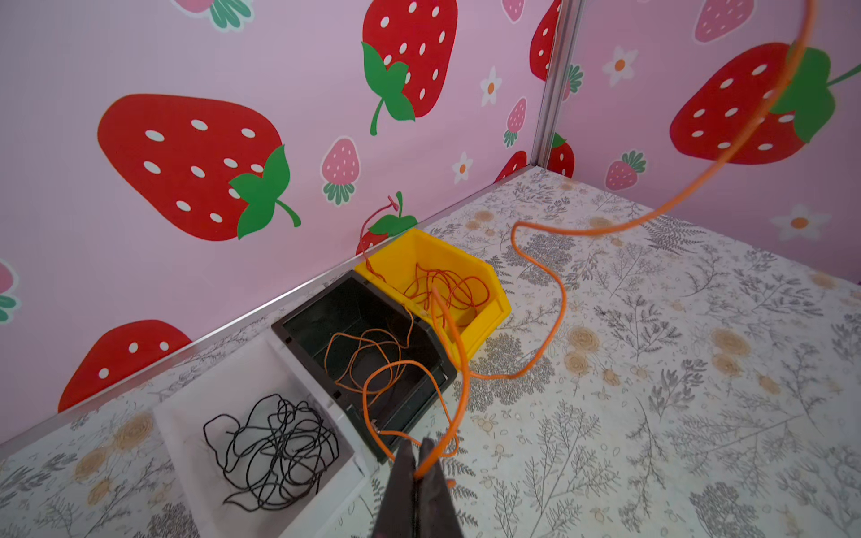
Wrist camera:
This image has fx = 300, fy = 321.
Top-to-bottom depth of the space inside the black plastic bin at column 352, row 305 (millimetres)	78
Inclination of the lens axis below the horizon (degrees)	41
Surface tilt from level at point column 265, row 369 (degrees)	80
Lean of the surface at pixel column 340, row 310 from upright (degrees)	1
